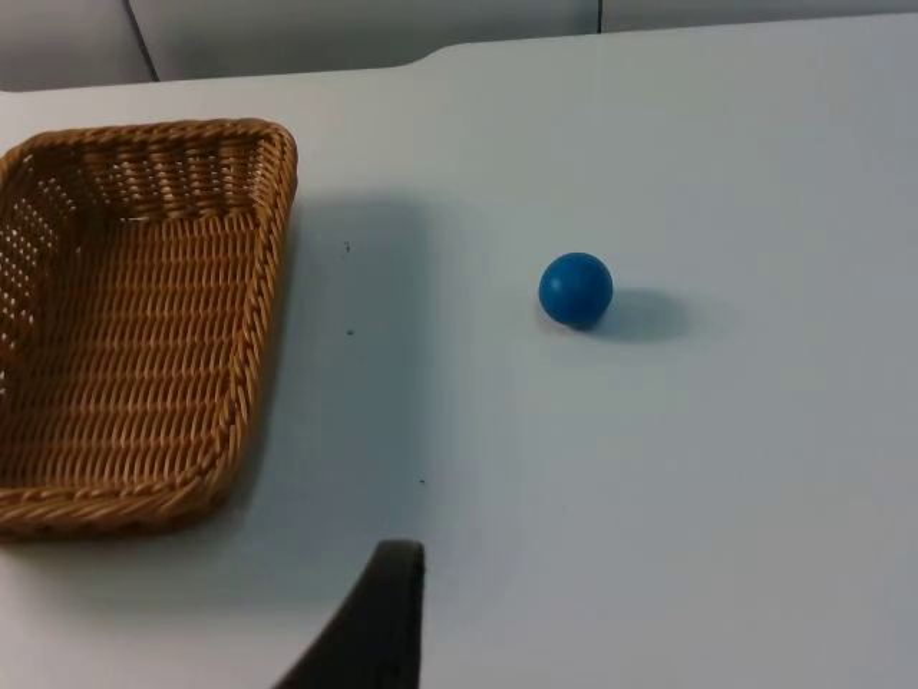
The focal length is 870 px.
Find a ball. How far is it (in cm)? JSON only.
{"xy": [575, 290], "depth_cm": 48.5}
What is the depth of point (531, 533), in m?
0.42
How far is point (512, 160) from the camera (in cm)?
60.7
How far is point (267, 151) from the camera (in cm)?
53.8
